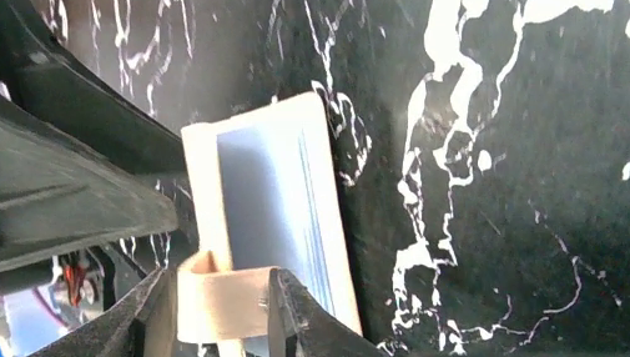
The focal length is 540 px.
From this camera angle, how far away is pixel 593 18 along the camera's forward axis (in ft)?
0.44

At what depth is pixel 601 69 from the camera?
13.3 centimetres

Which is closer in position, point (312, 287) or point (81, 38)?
point (312, 287)

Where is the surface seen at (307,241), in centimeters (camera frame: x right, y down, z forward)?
(-0.3, 2.4, 20.6)

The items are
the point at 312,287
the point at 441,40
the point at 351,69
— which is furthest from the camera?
the point at 312,287

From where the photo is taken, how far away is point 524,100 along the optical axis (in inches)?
5.77

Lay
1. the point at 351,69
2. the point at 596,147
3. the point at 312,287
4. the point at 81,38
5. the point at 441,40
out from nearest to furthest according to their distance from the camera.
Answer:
1. the point at 596,147
2. the point at 441,40
3. the point at 351,69
4. the point at 312,287
5. the point at 81,38

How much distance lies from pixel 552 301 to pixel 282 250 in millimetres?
102

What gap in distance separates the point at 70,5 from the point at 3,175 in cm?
20.7

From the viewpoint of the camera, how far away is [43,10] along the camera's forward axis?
386 mm

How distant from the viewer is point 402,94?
17.3 centimetres

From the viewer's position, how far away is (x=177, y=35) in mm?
259

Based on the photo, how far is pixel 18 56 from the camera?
215 millimetres

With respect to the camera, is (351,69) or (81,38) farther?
(81,38)

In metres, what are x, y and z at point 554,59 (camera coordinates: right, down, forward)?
(0.057, -0.028, 0.140)

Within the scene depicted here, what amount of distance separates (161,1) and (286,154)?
116 millimetres

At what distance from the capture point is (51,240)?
0.635 ft

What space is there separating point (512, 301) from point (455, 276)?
0.059 feet

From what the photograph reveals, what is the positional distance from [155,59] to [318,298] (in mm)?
154

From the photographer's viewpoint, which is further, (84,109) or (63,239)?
(84,109)

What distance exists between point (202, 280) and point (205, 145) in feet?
0.15

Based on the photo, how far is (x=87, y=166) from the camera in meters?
0.18

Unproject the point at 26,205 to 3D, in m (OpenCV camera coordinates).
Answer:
(-0.106, 0.010, 0.187)
